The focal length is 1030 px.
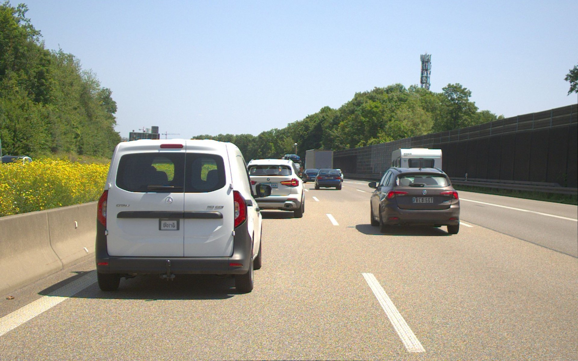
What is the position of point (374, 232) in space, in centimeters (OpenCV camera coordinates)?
(201, 129, 2382)

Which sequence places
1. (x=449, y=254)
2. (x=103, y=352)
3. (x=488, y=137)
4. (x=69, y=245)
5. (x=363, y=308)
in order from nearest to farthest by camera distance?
(x=103, y=352), (x=363, y=308), (x=69, y=245), (x=449, y=254), (x=488, y=137)

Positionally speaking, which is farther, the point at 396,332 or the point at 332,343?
the point at 396,332

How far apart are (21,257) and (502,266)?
296 inches

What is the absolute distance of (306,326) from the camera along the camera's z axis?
9.87m

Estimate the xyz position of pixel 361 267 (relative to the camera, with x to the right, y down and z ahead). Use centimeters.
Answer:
(113, 137, 1562)

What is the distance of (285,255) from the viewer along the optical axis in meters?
17.6

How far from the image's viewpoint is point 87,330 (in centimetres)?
958

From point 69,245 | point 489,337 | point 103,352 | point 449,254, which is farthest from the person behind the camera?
point 449,254

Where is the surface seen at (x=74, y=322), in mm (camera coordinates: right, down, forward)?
(-2065, 1405, 10016)

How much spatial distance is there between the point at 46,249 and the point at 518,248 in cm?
964

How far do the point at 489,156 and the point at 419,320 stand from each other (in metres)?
67.8

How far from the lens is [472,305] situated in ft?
37.6

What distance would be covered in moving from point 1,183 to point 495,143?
62.6 m

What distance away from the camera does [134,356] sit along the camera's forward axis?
8.28 m

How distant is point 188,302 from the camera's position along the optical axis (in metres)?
11.6

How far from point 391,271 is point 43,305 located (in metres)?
5.74

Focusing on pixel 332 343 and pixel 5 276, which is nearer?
pixel 332 343

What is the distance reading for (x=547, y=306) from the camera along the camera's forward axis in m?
11.4

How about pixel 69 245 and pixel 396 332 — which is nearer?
pixel 396 332

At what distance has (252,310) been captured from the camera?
11.0m

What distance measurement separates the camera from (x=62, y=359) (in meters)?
8.17

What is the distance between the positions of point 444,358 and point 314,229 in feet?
54.7
